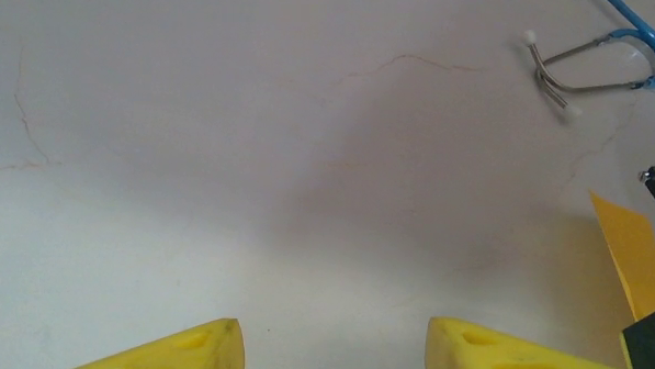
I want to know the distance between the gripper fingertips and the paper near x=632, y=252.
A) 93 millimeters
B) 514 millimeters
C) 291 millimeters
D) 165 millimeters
C) 291 millimeters
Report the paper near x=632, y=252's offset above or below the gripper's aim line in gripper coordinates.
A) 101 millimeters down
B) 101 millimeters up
A) 101 millimeters down
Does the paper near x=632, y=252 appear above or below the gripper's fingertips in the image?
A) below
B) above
B) above
